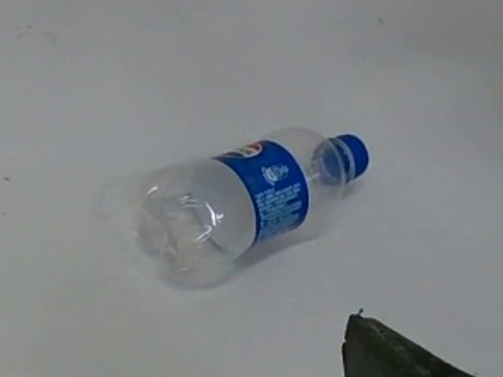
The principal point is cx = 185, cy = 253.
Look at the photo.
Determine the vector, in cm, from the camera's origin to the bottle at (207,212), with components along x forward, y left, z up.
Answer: (36.0, -1.1, 2.2)
